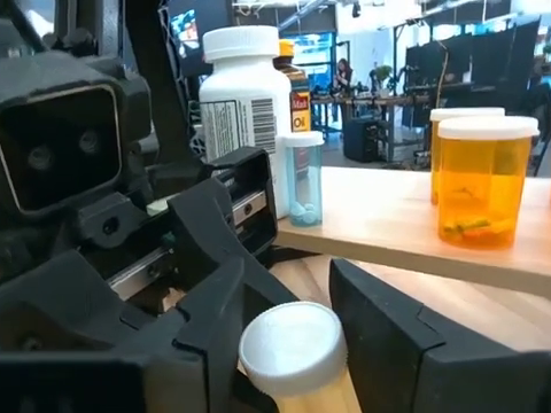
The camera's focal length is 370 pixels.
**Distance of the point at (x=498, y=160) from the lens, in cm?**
19.1 cm

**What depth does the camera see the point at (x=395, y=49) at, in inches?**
193.9 in

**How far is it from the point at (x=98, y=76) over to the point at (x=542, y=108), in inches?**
201.5 in

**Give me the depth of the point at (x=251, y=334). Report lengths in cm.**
9.4 cm

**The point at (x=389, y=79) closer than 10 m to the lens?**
yep

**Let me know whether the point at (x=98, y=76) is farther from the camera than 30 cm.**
nope

